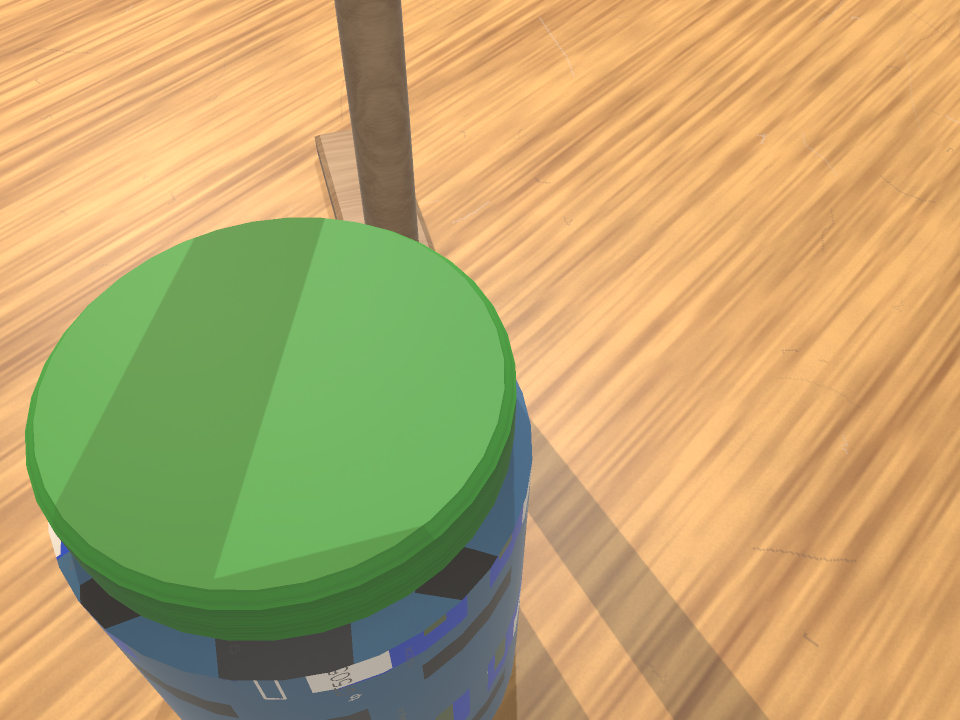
When the point at (x=504, y=697) and the jar at pixel (x=292, y=475) are compared by distance to the camera, the closer is the jar at pixel (x=292, y=475).
Between the point at (x=242, y=616) and the point at (x=762, y=714), the greater distance from the camera belongs to the point at (x=762, y=714).
The camera is separated from the point at (x=242, y=309) by 14.9 cm.
The camera sees the point at (x=930, y=177) at a depth of 34.7 cm.
From the viewpoint of this photo, the point at (x=202, y=218) is 33.1 cm away.
By my estimate, the point at (x=392, y=217) is 27.2 cm from the camera.
